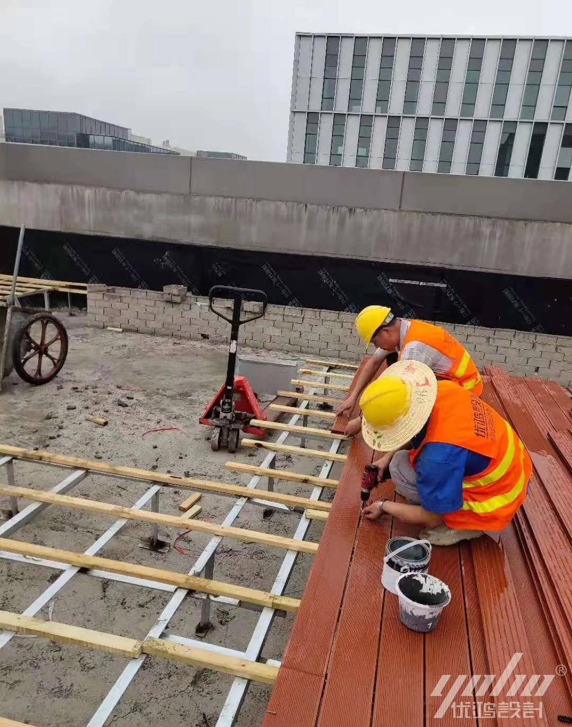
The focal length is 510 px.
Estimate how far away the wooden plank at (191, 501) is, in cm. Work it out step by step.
Edge pixels: (180, 510), (200, 493)
Physical span ~ 24.2 cm
Apparent span = sqrt((200 - 180)**2 + (510 - 493)**2) = 26 px
Depth = focal length * physical span / apparent span = 510 * 24.2 / 26 = 474.7 cm
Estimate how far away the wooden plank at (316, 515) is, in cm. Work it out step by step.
Edge pixels: (304, 513), (327, 517)
Physical span ~ 15.8 cm
Apparent span = sqrt((327 - 304)**2 + (517 - 513)**2) = 23 px
Depth = focal length * physical span / apparent span = 510 * 15.8 / 23 = 350.3 cm
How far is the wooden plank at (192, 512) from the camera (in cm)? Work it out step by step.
Edge pixels: (183, 518), (201, 506)
Physical span ~ 18.8 cm
Apparent span = sqrt((201 - 183)**2 + (518 - 506)**2) = 22 px
Depth = focal length * physical span / apparent span = 510 * 18.8 / 22 = 435.8 cm
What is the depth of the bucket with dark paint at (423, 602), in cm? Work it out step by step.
Edge pixels: (423, 573), (423, 632)
Physical span ~ 26.4 cm
Apparent span = 632 - 573 = 59 px
Depth = focal length * physical span / apparent span = 510 * 26.4 / 59 = 228.2 cm
